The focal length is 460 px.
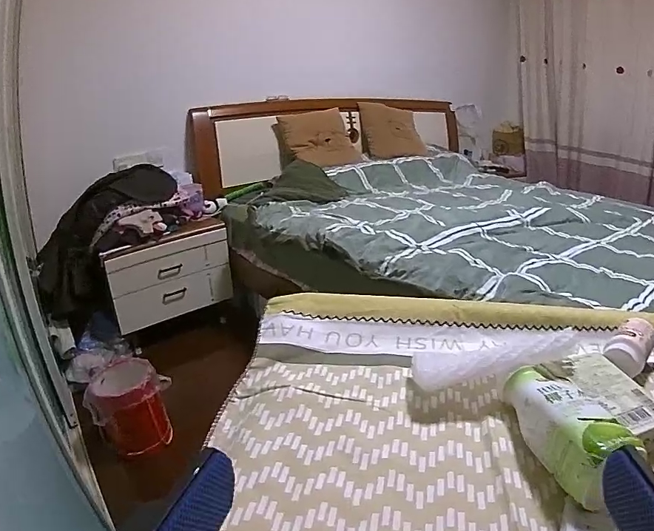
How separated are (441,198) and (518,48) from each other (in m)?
2.294

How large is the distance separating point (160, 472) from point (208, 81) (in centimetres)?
189.2

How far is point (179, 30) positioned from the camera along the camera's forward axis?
2.092 meters

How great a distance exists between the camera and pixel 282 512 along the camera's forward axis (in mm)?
272

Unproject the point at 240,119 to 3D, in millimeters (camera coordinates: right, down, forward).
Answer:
(-482, -781, 2326)

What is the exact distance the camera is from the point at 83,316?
5.970ft

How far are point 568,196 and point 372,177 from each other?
1.039m

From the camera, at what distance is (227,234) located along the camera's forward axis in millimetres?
2082

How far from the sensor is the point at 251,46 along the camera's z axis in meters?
2.333

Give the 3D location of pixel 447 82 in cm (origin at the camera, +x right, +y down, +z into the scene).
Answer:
(84.3, -140.0, 314.9)

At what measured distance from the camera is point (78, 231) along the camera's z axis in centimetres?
178.2

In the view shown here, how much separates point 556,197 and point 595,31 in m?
1.724

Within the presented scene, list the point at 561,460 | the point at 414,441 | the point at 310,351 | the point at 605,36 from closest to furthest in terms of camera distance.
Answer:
the point at 561,460
the point at 414,441
the point at 310,351
the point at 605,36

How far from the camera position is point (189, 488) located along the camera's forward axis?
0.088 m

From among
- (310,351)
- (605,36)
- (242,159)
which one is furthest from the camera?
(605,36)

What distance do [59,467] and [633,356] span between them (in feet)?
3.292

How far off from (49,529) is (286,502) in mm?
683

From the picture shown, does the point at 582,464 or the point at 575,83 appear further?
the point at 575,83

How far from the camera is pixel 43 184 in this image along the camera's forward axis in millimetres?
1903

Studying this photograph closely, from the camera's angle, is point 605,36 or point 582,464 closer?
point 582,464

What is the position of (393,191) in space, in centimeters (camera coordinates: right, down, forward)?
(31.8, -36.7, 222.0)

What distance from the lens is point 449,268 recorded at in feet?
3.796

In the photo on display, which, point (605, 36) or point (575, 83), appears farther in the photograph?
point (575, 83)
